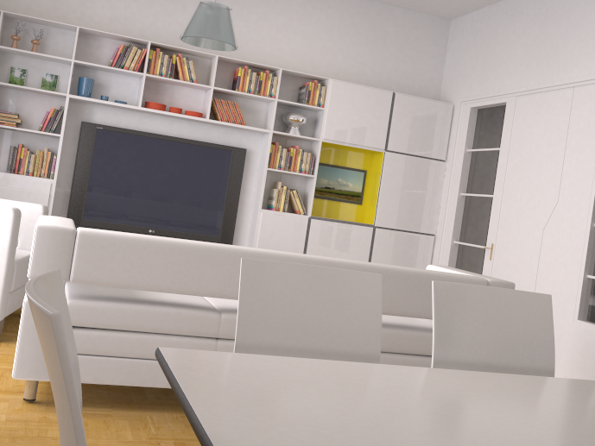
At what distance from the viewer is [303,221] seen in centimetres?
798

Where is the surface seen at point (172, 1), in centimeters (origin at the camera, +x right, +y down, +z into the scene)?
(-128, -228, 782)

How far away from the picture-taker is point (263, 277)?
7.81 ft

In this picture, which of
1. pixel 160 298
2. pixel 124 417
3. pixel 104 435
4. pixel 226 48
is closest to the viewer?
pixel 104 435

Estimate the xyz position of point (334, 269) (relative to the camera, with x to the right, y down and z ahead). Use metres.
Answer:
(0.12, 0.15, 2.48)

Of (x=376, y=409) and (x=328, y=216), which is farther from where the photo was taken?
(x=328, y=216)

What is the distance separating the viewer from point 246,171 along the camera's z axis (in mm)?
8073

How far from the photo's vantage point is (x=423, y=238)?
8.40m

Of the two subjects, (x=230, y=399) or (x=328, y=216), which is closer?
(x=230, y=399)

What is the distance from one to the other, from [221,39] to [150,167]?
2.30 metres

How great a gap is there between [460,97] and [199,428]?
747cm

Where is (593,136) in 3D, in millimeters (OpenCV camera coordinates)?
(2399, -698, 6094)

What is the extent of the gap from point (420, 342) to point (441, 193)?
174 inches

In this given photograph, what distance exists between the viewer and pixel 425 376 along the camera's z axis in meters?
1.98

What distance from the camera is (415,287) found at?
13.7 ft

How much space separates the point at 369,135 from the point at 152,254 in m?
4.74

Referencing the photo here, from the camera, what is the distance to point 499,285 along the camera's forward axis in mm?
4347

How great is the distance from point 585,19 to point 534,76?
30.2 inches

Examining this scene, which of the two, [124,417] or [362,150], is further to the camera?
[362,150]

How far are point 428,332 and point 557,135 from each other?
3.09m

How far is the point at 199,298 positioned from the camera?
13.9 ft

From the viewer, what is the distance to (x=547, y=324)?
2660 millimetres

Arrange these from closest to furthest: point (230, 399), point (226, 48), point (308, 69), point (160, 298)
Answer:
point (230, 399)
point (160, 298)
point (226, 48)
point (308, 69)
